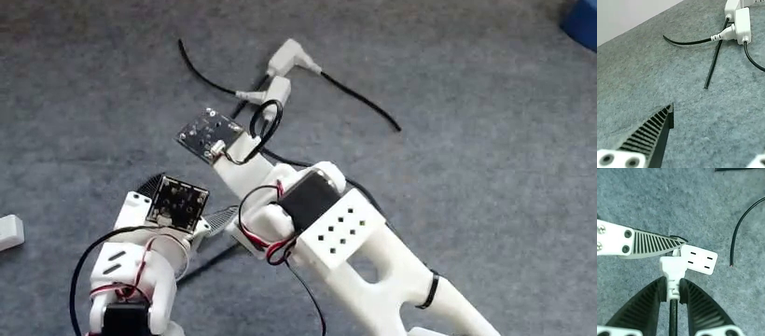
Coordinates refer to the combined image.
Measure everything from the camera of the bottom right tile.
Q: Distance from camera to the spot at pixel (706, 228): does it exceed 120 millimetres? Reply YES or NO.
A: YES
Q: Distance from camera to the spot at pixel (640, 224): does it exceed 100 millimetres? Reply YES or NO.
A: YES
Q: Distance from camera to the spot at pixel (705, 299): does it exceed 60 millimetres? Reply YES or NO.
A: YES
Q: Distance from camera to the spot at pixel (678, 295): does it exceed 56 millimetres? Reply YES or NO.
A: YES
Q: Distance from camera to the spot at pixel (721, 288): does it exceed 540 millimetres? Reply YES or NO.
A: NO
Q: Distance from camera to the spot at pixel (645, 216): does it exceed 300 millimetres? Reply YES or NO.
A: NO
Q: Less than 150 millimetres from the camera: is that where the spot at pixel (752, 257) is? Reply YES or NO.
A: NO
